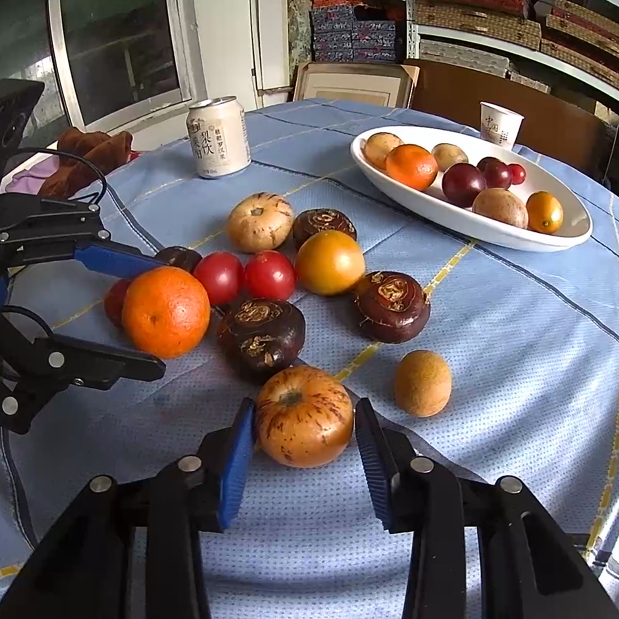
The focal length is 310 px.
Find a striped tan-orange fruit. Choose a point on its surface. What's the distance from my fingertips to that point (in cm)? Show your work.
Where the fingertips would meet: at (310, 413), depth ≈ 12.9 cm
Striped tan-orange fruit: at (303, 416), depth ≈ 10.1 cm
Ahead = object depth - fingertip depth = 10.1 - 12.9 = -2.8 cm
Right of the fingertips ≈ -0.2 cm
Down from the fingertips ≈ -0.7 cm
Distance = sqrt(ahead^2 + right^2 + down^2) = sqrt((-2.8)^2 + (-0.2)^2 + (-0.7)^2) = 2.9 cm
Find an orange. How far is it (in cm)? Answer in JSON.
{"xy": [166, 311], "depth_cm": 13.1}
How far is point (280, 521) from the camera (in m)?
0.102
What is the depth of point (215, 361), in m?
0.152
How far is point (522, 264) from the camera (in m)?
0.194
